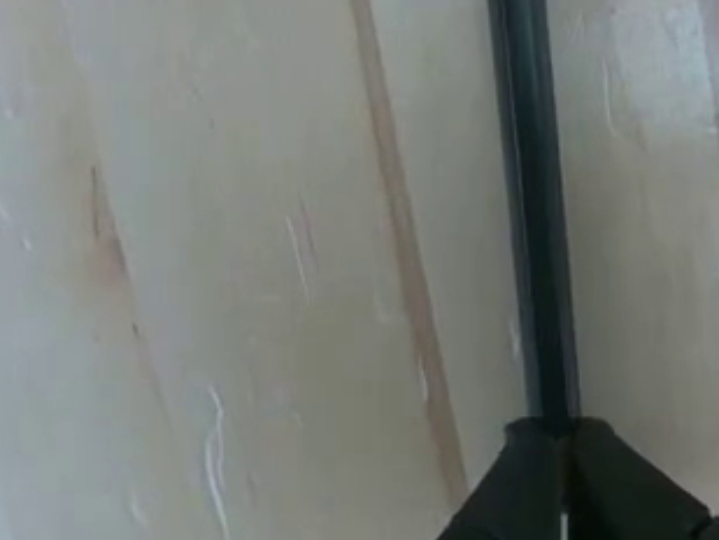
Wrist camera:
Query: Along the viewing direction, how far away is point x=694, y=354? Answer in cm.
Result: 9 centimetres
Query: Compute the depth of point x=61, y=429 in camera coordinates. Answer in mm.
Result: 104 millimetres
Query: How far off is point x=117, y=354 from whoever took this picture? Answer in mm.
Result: 101 millimetres
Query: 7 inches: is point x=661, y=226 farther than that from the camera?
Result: nope
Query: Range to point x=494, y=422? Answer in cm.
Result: 9 centimetres
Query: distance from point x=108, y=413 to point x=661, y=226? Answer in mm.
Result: 73 millimetres
